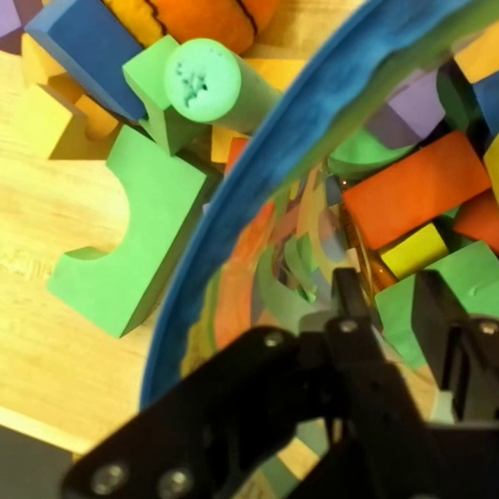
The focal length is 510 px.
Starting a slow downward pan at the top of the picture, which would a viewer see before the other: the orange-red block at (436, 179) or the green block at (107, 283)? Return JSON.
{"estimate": "the orange-red block"}
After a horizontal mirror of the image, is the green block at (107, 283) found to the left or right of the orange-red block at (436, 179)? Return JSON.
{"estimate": "right"}
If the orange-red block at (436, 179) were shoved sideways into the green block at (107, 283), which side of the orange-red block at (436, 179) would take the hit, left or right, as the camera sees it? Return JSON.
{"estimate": "left"}
